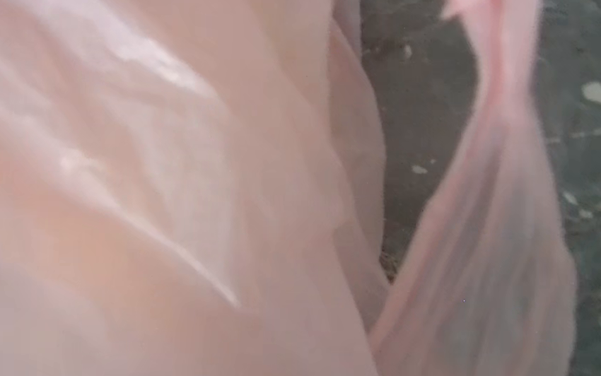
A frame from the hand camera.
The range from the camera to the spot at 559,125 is 0.130 metres.
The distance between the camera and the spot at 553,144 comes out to 0.131 metres.
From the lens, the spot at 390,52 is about 0.141 metres away.
